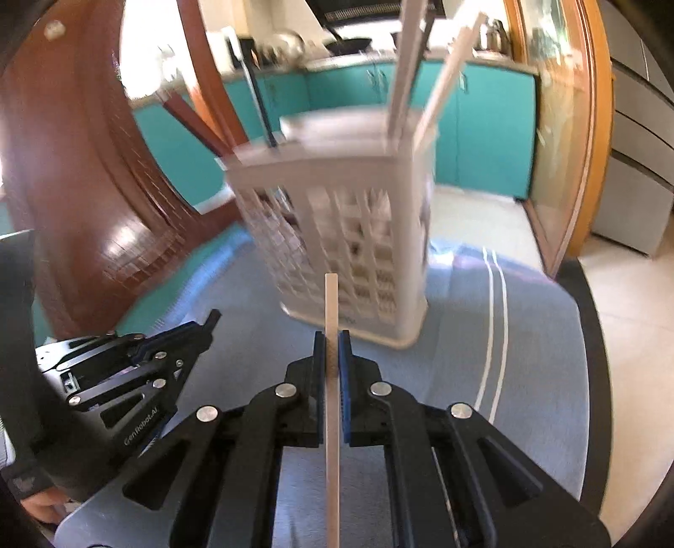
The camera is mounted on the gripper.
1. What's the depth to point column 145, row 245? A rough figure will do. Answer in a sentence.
Measured from the camera, point column 145, row 245 is 20 centimetres away.
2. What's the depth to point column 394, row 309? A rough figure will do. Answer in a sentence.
Measured from the camera, point column 394, row 309 is 18 centimetres away.
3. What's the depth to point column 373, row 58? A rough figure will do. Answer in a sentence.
Measured from the camera, point column 373, row 58 is 96 centimetres away.
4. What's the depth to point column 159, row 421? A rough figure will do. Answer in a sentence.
Measured from the camera, point column 159, row 421 is 8 centimetres away.
